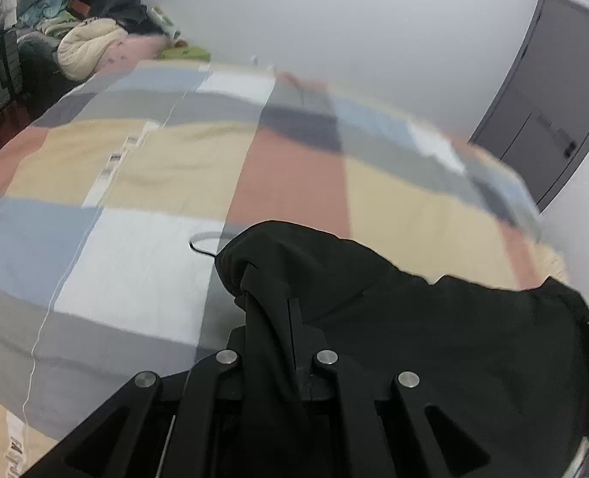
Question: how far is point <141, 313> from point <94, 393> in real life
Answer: That's roughly 3.9 in.

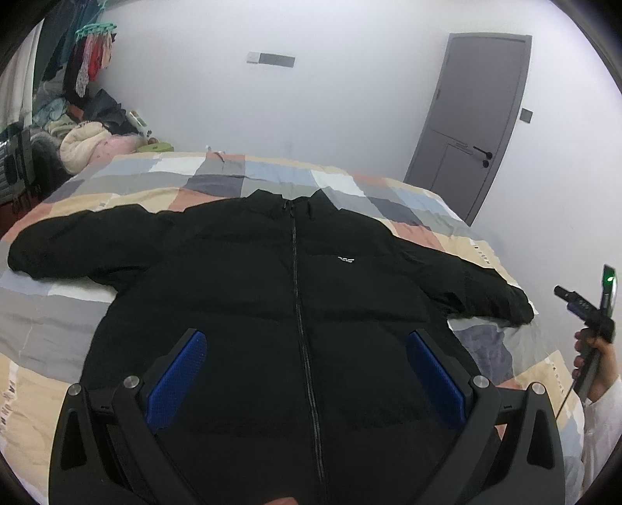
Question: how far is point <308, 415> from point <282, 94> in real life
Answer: That's roughly 74.4 in.

